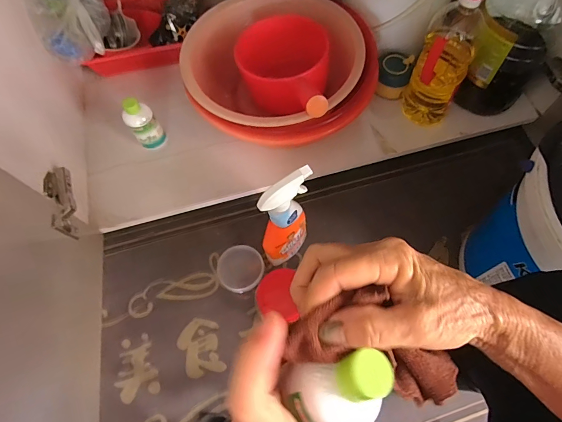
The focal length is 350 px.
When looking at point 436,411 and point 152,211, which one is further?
point 152,211

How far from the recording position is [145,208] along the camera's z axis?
0.731 m

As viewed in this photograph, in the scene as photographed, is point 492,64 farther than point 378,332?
Yes

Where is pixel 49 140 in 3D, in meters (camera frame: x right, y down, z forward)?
(-0.394, -0.123, 0.668)

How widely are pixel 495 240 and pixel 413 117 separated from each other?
1.104 feet

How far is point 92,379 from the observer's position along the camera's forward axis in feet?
1.901

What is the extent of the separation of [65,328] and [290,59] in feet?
1.902

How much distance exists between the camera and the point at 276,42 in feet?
2.201

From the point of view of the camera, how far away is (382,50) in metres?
0.739

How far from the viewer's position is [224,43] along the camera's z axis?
2.337 feet

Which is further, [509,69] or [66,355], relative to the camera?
[509,69]

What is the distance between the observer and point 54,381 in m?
0.494

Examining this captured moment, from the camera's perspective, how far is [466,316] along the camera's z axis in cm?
18.9

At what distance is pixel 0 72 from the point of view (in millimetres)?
595

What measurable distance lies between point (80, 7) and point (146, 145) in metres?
0.305

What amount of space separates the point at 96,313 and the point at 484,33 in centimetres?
83.6

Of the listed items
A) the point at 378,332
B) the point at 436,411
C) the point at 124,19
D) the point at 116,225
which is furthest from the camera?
the point at 124,19

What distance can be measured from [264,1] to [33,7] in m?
0.420

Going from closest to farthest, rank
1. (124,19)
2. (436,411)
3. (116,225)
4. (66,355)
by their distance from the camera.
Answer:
(66,355), (436,411), (116,225), (124,19)

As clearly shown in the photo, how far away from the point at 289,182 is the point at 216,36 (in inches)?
15.15

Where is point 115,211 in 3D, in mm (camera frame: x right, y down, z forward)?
(-309, 0, 718)

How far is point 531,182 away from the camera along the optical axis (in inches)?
16.56

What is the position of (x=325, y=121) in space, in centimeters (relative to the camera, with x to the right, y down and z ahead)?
(8.5, -16.1, 62.5)
